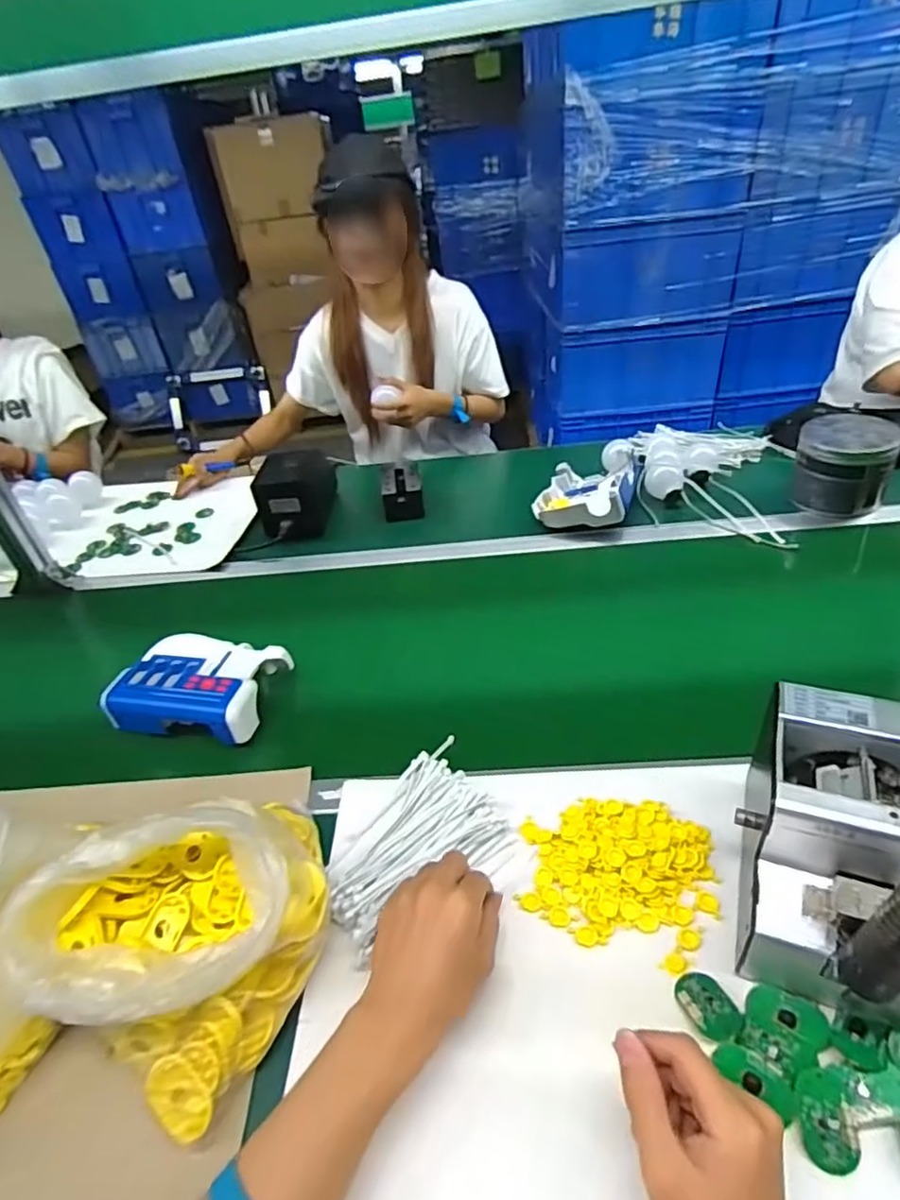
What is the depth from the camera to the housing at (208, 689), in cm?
73.6
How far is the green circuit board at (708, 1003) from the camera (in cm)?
45.1
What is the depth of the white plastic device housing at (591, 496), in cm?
100.6
